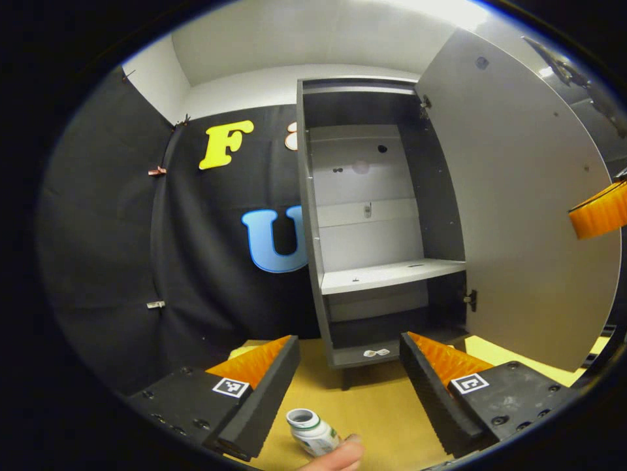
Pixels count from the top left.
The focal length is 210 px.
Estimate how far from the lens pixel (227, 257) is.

roughly 89.0 centimeters

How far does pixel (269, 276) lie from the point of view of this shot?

roughly 88.3 centimeters

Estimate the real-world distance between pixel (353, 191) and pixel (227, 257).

roughly 62.8 centimeters

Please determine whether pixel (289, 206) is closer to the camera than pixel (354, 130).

no

